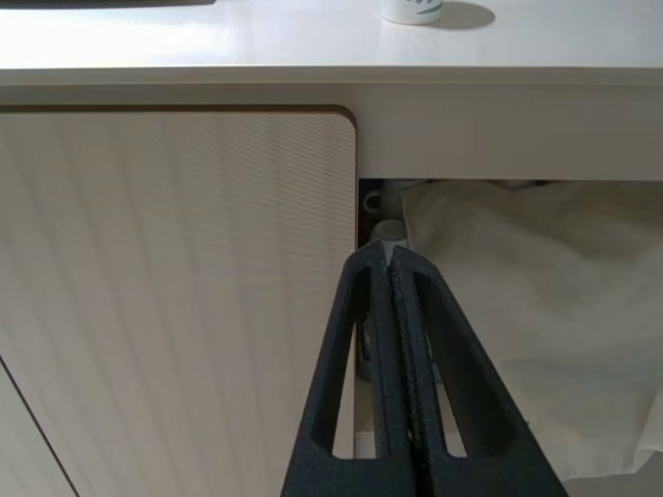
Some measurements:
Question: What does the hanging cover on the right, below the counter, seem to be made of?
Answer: It seems to be made of pale fabric.

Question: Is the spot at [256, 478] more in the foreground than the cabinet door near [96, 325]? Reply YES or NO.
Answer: NO

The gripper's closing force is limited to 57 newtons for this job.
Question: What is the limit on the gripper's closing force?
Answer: 57 newtons

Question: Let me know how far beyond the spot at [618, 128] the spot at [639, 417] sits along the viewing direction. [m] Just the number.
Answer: 0.284

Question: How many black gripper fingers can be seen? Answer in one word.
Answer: Two

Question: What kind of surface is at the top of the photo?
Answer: It is a smooth, pale, slightly shiny countertop.

